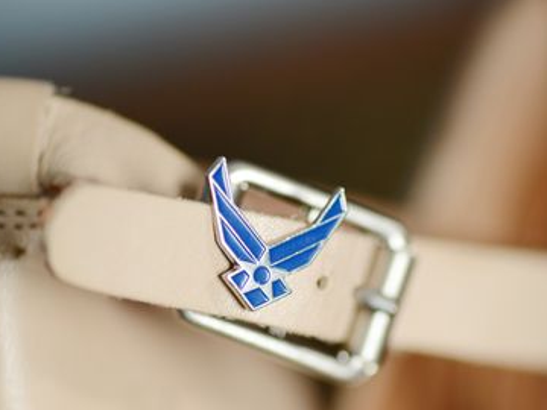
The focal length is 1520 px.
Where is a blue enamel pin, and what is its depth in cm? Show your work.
Position in the image: (254, 251)
Endpoints: (202, 198), (306, 266)
Apparent size = √((306 - 202)² + (266 - 198)²) = 124 px
True size ≈ 1.1 cm
Depth = focal length · true size / apparent size = 1520 · 1.1 / 124 = 13.5 cm
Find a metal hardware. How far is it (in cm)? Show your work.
Position in the image: (369, 296)
Endpoints: (303, 184), (348, 381)
Apparent size = √((348 - 303)² + (381 - 184)²) = 202 px
True size ≈ 1.9 cm
Depth = focal length · true size / apparent size = 1520 · 1.9 / 202 = 14.3 cm
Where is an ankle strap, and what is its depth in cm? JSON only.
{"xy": [178, 242], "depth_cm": 12.8}
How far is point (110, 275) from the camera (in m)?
0.127
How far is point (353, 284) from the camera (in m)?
0.141
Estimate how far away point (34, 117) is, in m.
0.130
